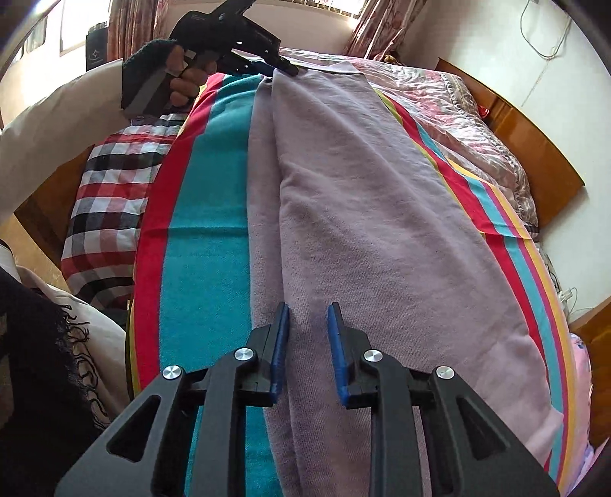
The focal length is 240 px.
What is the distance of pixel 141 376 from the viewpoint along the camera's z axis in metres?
0.09

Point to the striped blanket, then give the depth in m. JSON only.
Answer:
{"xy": [214, 267], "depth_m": 0.138}

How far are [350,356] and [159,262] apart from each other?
12.6cm

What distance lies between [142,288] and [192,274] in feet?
0.12

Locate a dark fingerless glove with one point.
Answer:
[147, 57]

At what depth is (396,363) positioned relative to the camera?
72mm

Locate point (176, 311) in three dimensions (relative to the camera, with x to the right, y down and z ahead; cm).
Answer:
(-7.6, 3.3, 11.8)

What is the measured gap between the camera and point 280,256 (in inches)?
5.75

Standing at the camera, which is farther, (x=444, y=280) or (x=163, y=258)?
(x=444, y=280)

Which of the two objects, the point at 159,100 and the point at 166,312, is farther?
the point at 159,100

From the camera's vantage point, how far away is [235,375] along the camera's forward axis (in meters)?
0.07

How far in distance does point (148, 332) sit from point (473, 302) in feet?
0.75

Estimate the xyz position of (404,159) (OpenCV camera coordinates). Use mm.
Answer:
(105, -102, 228)

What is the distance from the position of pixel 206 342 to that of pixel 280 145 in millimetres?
167

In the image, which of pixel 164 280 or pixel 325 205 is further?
pixel 325 205

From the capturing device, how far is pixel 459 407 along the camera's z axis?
5.1 cm

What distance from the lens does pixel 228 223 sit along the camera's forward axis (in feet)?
0.52

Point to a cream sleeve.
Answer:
(57, 126)

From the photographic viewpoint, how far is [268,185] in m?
0.18

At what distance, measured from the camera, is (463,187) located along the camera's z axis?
294 millimetres

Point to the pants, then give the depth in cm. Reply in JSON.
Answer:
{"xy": [381, 248], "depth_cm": 15.2}
